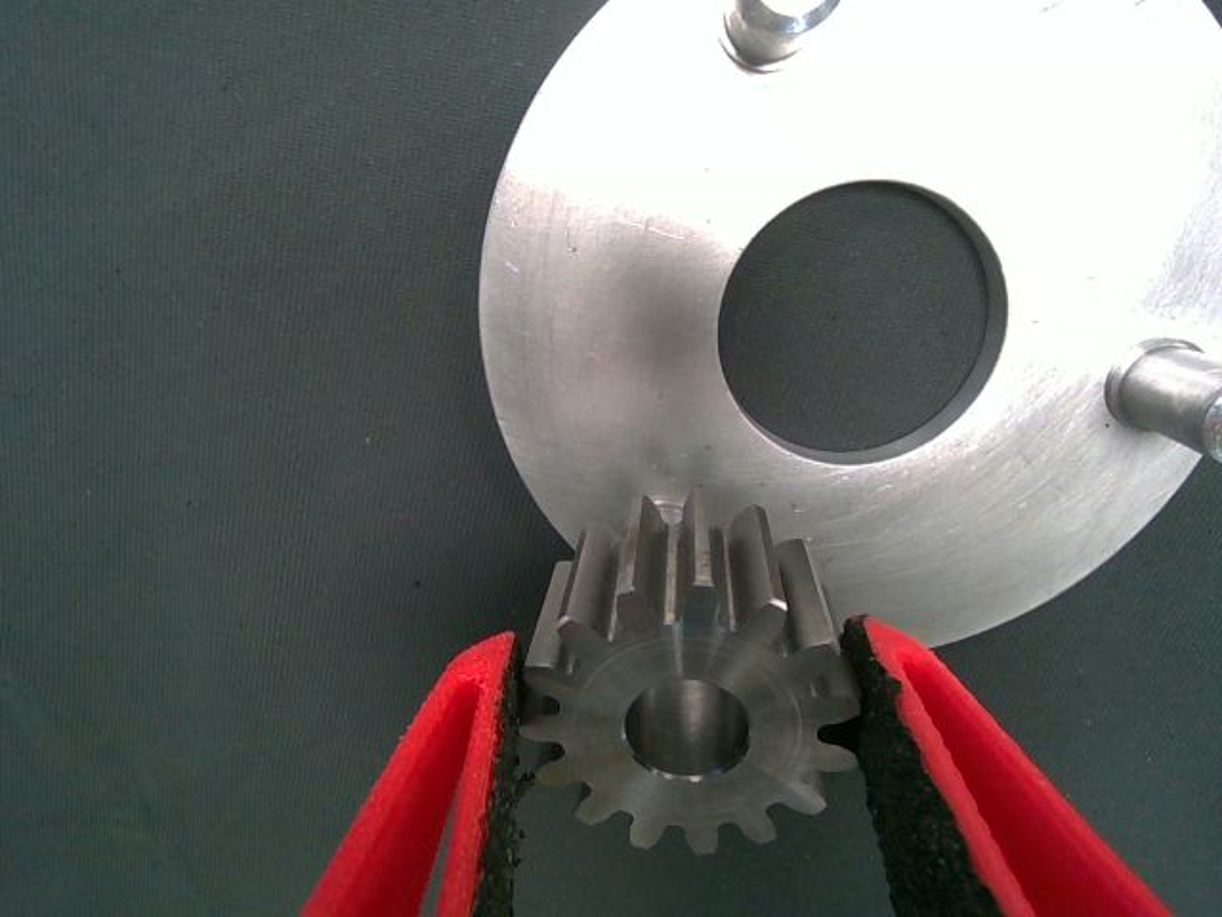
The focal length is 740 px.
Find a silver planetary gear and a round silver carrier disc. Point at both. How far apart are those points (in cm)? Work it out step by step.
Silver planetary gear: at (690, 673), depth ≈ 8.8 cm
Round silver carrier disc: at (1058, 125), depth ≈ 11.5 cm
Gap across the image ≈ 10.0 cm
Depth gap = 11.5 - 8.8 = 2.7 cm
Distance = √(gap across the image² + depth gap²) = √(10.0² + 2.7²) = 10.4 cm
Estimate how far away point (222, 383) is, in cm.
14.8
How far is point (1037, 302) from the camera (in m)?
0.125
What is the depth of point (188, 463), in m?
0.154
